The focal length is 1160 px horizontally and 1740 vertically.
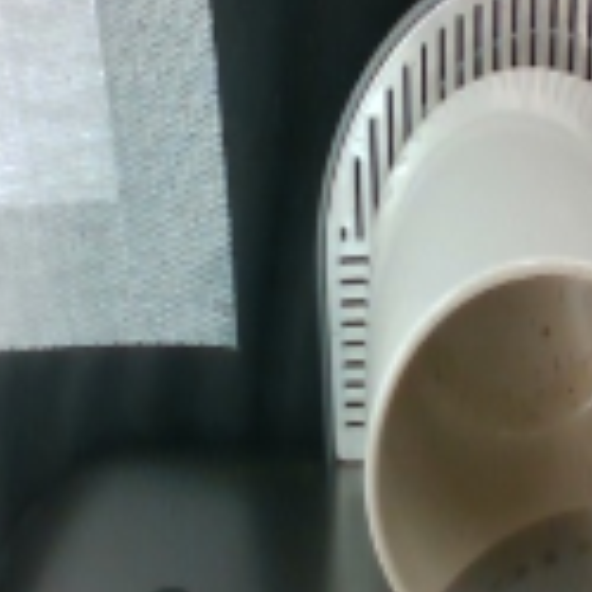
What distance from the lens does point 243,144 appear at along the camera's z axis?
1.369 ft

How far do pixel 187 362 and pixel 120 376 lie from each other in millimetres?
28

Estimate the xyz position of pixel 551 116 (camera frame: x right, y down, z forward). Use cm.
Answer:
(7.6, -3.6, 34.8)

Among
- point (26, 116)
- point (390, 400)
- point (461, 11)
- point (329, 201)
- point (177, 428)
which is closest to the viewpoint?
point (390, 400)

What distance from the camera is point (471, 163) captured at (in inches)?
13.47

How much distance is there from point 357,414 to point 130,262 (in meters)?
0.095

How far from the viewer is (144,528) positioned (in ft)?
1.361

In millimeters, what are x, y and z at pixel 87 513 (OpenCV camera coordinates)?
(-77, 54, 427)

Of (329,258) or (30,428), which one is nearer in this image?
(329,258)

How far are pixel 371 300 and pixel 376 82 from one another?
0.158ft

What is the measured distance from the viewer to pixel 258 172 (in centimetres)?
41.9

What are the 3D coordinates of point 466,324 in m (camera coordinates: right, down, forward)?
(0.058, 0.006, 0.395)

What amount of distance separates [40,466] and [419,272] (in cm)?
21.1

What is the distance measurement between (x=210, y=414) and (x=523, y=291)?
0.130 meters

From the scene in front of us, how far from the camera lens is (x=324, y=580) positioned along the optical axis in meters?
0.388

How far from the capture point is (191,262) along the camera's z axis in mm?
435

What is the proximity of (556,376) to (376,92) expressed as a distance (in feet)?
0.294

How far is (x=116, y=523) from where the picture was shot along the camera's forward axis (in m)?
0.420

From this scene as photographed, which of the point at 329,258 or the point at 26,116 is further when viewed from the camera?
the point at 26,116

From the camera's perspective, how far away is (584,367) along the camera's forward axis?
39.3 centimetres

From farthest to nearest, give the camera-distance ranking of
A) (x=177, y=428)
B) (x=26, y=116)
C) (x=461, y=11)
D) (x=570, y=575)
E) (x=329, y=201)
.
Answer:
1. (x=177, y=428)
2. (x=26, y=116)
3. (x=329, y=201)
4. (x=461, y=11)
5. (x=570, y=575)

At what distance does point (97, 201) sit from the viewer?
0.433 meters

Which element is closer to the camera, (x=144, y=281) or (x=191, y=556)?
(x=191, y=556)
